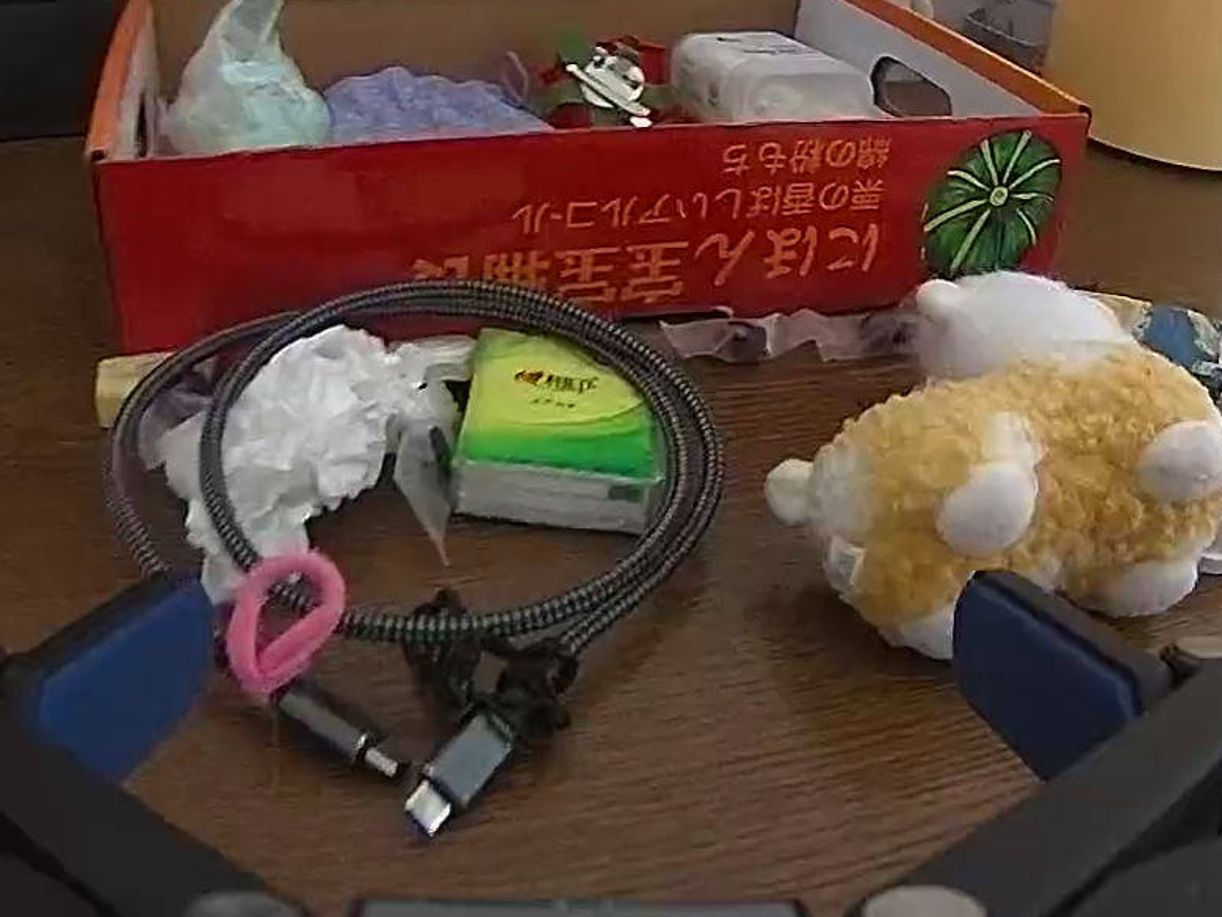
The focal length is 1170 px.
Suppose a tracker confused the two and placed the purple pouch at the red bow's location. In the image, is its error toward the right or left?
Right

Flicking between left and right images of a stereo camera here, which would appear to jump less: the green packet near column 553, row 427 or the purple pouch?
The purple pouch

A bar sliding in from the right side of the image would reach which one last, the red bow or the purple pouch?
The purple pouch

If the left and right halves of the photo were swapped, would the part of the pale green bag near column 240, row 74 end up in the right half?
Yes

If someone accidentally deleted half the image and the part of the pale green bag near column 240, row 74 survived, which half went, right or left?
Right

